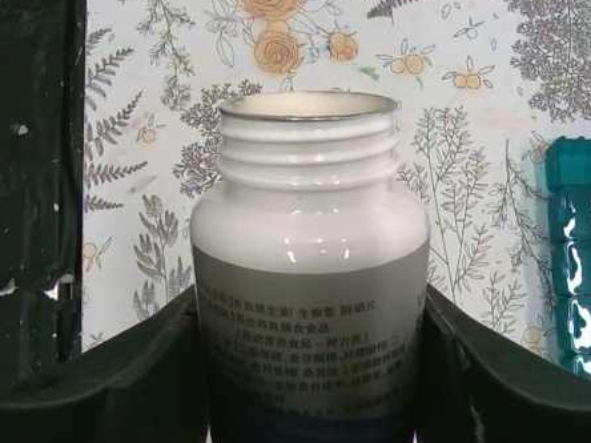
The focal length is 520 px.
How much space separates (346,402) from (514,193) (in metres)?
0.231

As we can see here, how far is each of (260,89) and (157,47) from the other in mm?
68

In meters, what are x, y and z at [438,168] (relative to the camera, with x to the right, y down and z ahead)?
(0.082, -0.031, 0.297)

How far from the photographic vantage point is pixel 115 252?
0.965 feet

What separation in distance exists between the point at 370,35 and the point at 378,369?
0.845 ft

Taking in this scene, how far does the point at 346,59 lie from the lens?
311mm

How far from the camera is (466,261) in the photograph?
0.287m

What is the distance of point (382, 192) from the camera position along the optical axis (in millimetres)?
96

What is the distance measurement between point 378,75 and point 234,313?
24.3 cm

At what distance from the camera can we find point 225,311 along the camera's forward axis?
10.0 cm

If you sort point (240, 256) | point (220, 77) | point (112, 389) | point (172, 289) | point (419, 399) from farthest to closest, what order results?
point (220, 77), point (172, 289), point (419, 399), point (240, 256), point (112, 389)

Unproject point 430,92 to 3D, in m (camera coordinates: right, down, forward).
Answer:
(0.080, -0.076, 0.306)

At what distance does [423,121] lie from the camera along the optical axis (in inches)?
11.90

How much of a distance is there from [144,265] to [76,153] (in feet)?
0.261

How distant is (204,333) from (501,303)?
217 millimetres

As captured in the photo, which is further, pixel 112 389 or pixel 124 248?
pixel 124 248

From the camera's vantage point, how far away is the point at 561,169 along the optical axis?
27.5cm

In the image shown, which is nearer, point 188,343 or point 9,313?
point 188,343

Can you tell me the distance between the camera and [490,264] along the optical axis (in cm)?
28.6

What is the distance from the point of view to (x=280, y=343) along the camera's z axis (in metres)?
0.095

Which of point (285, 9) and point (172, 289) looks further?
point (285, 9)

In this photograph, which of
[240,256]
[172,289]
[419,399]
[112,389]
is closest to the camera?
[112,389]

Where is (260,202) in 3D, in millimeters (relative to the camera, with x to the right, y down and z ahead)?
(-6, -3, 94)
